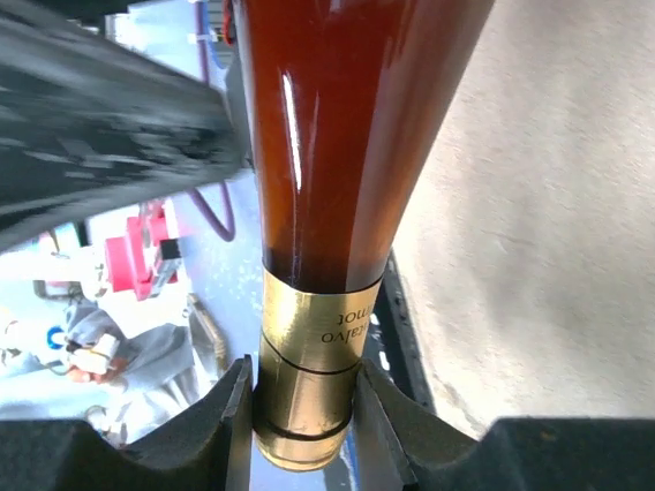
> Tell me the distance between the camera and the wine bottle at (x=358, y=111). In millimetres, please.
87 millimetres
> Please determine whether the spot at (x=383, y=58) is closer to the camera than the spot at (x=629, y=282).
yes
> How far off is the wine bottle at (x=358, y=111) from the spot at (x=152, y=392)? In millimetres, please.
1096 millimetres
> Say which is nearer to the lens: the spot at (x=453, y=46) or the spot at (x=458, y=204).
the spot at (x=453, y=46)
> Report the depth value at the spot at (x=152, y=392). In millimetres, please.
1058 millimetres
